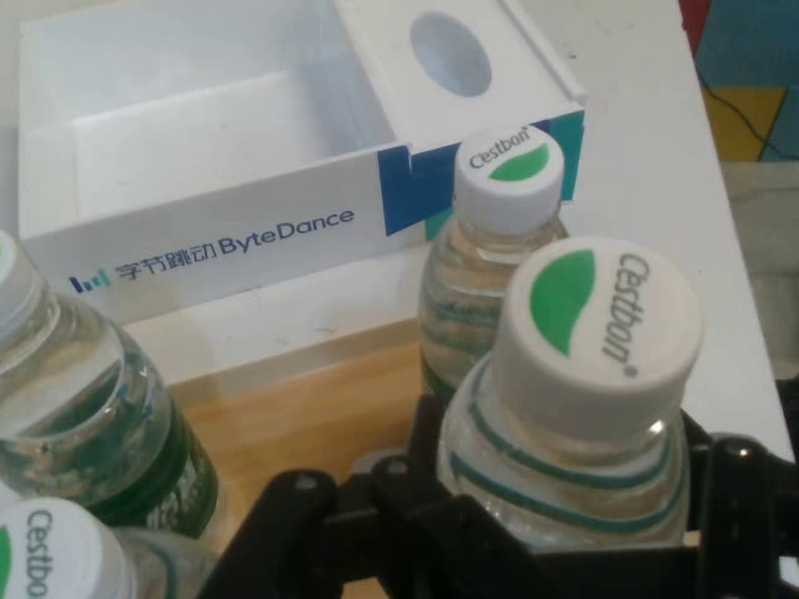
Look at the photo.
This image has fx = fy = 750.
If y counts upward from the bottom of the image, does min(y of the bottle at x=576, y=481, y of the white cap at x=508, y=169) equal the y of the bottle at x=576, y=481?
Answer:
yes
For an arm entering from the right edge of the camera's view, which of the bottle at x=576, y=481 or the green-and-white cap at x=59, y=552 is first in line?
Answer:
the bottle
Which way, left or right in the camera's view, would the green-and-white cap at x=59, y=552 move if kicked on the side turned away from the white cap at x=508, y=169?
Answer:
right
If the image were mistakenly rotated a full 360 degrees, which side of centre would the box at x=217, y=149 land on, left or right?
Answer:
left
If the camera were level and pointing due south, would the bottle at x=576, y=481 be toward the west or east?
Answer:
west
